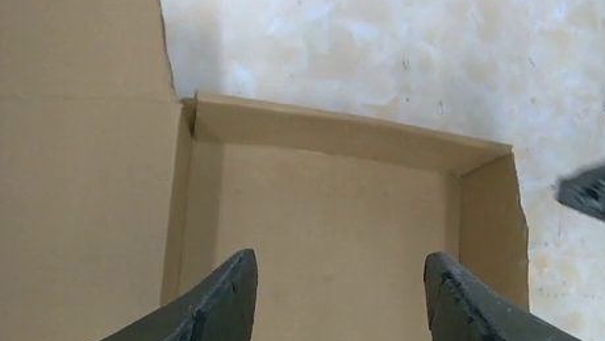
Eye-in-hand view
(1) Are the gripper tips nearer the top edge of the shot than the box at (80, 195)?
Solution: No.
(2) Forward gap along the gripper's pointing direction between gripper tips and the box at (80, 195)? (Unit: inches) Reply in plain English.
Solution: That'd be 2.7 inches.
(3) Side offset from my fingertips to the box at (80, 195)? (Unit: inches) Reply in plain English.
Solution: 4.7 inches to the left, approximately.
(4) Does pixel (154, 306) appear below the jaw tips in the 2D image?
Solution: Yes.
